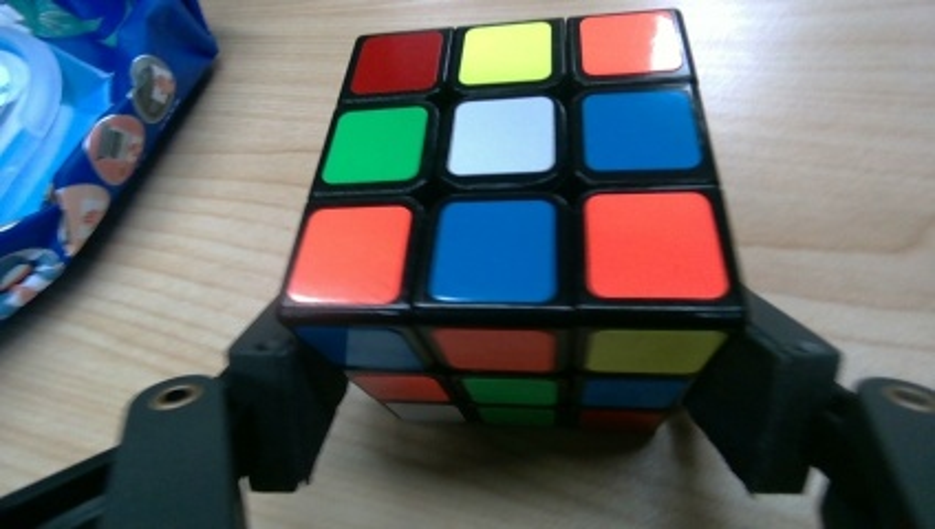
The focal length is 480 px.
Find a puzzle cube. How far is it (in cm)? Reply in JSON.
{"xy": [508, 221], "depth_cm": 5.6}
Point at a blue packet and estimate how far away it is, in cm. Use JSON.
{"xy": [78, 144], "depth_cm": 14.1}
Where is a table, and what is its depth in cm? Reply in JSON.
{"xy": [839, 133], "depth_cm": 12.5}
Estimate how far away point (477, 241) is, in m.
0.06
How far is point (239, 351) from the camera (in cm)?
6.1
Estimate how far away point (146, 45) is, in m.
0.15
